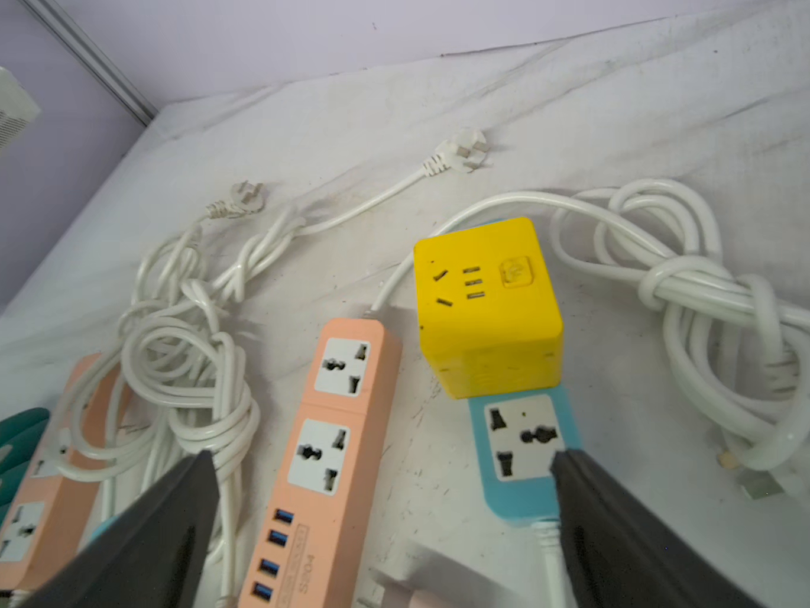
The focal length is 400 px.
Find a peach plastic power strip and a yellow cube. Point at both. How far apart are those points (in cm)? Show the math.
Peach plastic power strip: at (311, 530), depth ≈ 21.2 cm
Yellow cube: at (489, 316), depth ≈ 17.1 cm
Difference across the image ≈ 14.0 cm
Depth difference = 21.2 − 17.1 = 4.1 cm
Total distance = √(difference across the image² + depth difference²) = √(14.0² + 4.1²) = 14.6 cm
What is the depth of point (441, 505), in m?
0.221
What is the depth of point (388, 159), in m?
0.401
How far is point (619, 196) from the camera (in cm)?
25.3
